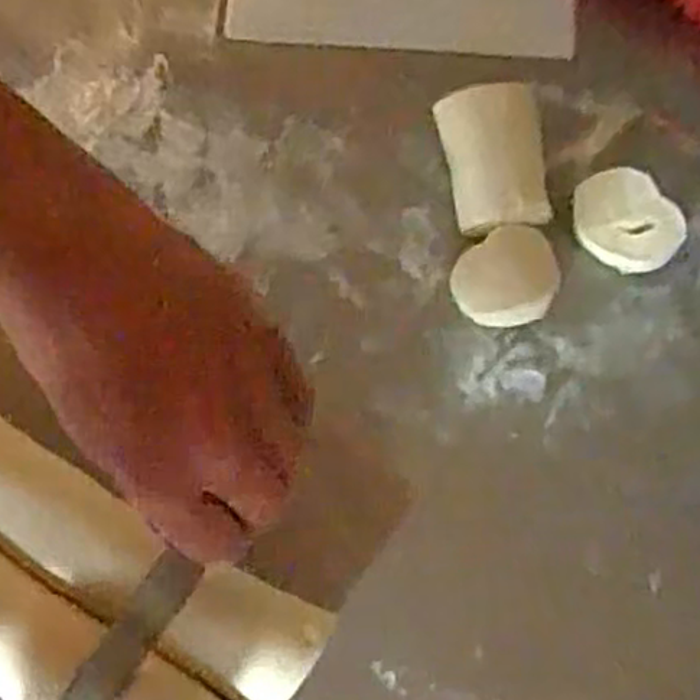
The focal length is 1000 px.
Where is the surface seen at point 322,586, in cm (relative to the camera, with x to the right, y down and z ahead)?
(-1.3, 11.0, 45.5)

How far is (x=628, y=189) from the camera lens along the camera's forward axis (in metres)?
0.513

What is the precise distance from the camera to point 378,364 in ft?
1.645

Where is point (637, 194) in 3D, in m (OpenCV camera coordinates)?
(0.141, -0.076, 0.512)

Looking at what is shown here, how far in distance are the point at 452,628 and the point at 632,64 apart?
0.313 meters

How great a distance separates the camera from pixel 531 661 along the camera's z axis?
1.520 feet

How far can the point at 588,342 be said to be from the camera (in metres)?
0.515

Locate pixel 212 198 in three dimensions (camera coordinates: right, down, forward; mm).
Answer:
(-74, -81, 535)

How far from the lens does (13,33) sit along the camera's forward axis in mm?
550

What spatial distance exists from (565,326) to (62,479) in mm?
259

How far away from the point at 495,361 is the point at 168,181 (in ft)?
0.648

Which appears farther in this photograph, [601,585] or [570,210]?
[570,210]

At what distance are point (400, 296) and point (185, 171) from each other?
135mm

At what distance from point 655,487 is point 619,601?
57 millimetres

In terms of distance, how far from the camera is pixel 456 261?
1.678 ft

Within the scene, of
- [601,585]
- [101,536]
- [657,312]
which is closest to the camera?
[101,536]

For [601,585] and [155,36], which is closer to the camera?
[601,585]

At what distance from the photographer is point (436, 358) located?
0.503 m

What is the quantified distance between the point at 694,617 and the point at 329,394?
0.655 ft

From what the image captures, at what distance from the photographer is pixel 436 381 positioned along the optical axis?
499 millimetres

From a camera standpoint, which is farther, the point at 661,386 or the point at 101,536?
the point at 661,386

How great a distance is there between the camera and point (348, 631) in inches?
18.06

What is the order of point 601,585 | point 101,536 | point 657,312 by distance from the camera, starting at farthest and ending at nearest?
1. point 657,312
2. point 601,585
3. point 101,536
